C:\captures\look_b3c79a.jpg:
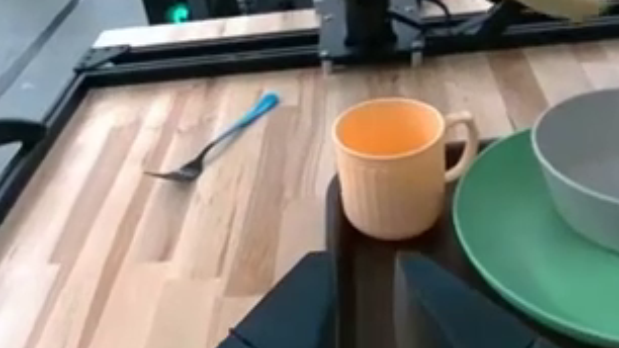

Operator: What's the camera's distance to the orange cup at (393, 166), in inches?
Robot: 18.8
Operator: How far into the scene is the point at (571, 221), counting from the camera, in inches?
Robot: 19.5
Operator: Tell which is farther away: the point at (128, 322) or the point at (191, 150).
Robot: point at (191, 150)
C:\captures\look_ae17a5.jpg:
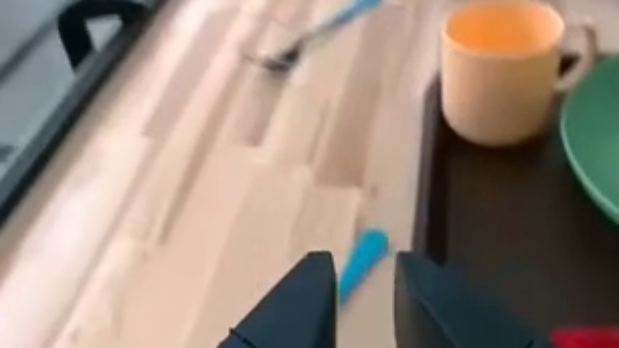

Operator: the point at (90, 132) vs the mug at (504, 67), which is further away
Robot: point at (90, 132)
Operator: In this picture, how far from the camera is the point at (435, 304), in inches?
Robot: 3.3
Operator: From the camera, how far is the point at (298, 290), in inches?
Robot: 3.5
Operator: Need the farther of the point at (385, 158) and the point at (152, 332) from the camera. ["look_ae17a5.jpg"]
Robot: point at (385, 158)
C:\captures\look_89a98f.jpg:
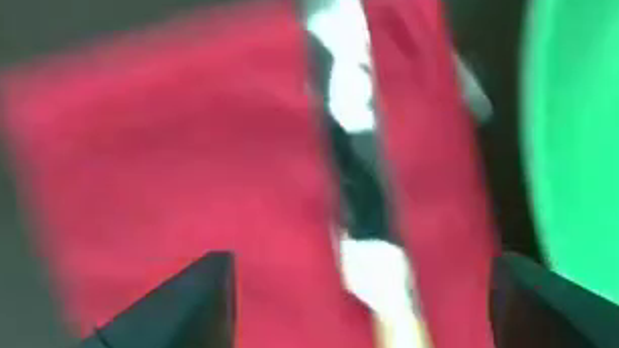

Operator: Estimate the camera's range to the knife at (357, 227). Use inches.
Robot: 7.2
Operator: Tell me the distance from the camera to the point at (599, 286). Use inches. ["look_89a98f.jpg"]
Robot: 7.1
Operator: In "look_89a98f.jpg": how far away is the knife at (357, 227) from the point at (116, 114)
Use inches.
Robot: 2.8
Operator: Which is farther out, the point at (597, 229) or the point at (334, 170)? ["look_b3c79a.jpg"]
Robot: point at (334, 170)
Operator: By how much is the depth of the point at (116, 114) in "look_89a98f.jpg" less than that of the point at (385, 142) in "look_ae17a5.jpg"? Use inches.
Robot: 14.3
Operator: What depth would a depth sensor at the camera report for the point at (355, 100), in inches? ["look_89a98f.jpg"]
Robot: 7.2
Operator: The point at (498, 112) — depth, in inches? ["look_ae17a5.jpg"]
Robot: 18.7
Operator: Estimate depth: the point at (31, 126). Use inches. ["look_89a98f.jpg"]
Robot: 7.0
